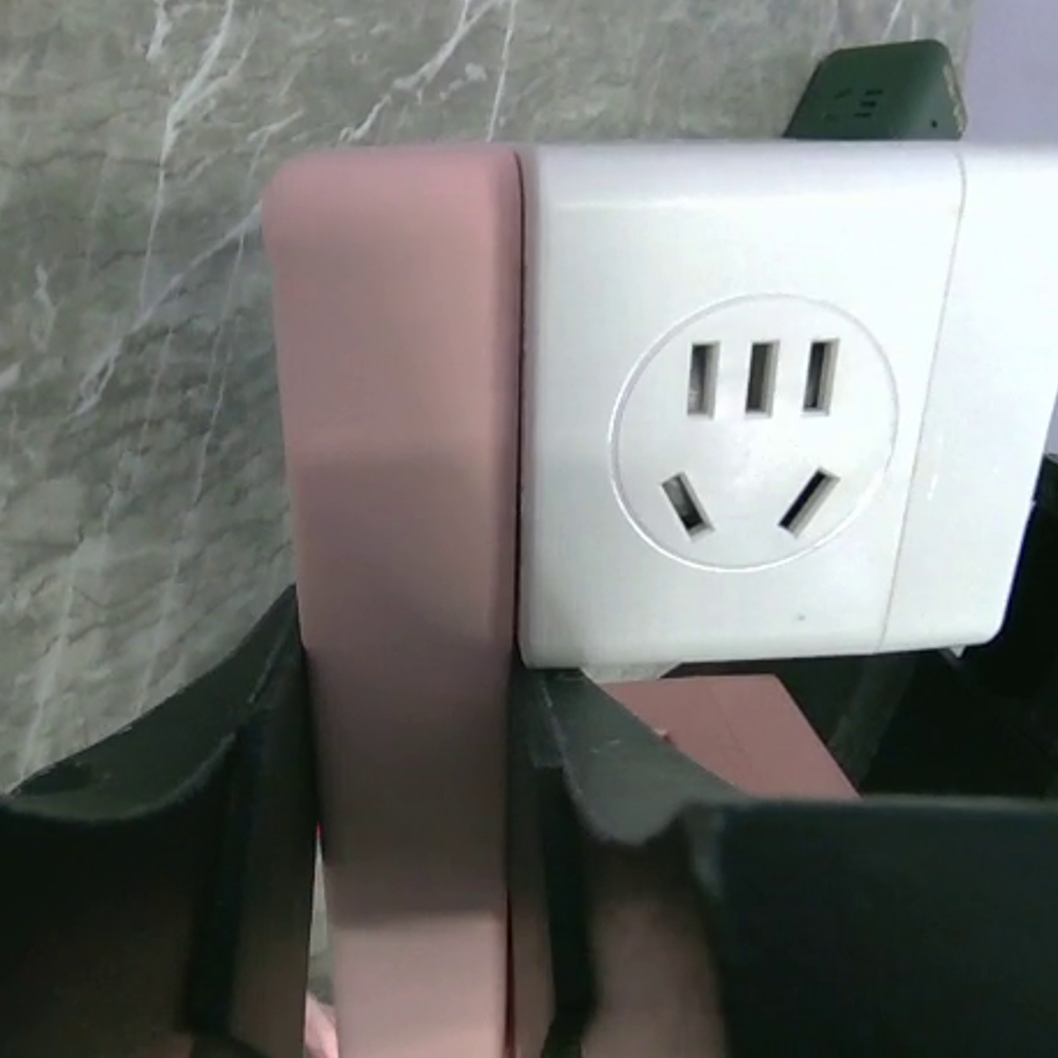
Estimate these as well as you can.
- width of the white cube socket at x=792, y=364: 6.0 cm
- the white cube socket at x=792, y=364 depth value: 9.5 cm
